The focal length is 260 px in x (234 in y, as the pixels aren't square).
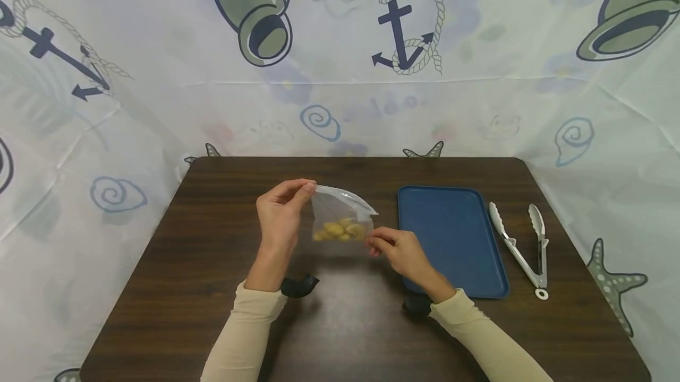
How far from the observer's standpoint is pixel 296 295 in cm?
40.5

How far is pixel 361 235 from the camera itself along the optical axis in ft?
1.56

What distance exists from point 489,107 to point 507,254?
1.312ft

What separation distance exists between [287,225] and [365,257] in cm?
28.4

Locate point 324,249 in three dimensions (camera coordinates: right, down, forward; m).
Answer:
(-0.056, 0.151, 0.601)

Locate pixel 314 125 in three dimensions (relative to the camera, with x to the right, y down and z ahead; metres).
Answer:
(-0.089, -0.196, 0.680)

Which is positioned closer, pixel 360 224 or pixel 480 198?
pixel 360 224

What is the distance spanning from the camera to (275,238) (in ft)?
1.18

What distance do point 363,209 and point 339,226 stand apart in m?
0.07

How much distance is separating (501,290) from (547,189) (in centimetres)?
35.4

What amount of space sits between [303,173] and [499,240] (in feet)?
1.91

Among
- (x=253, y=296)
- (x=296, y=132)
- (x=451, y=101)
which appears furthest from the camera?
(x=296, y=132)

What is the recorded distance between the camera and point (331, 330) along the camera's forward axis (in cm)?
49.2

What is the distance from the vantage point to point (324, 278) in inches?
21.83

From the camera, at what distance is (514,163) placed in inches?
30.59

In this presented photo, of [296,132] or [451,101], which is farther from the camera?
[296,132]

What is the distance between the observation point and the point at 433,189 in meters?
0.69

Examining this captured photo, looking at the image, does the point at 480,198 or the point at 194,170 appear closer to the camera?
the point at 480,198

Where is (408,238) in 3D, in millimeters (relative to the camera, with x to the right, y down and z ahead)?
(108, 91, 453)

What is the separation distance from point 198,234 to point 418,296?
518 mm

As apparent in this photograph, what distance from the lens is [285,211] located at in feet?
1.22

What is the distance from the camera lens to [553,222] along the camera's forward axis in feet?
2.09

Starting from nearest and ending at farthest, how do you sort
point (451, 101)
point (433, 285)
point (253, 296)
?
point (253, 296)
point (433, 285)
point (451, 101)
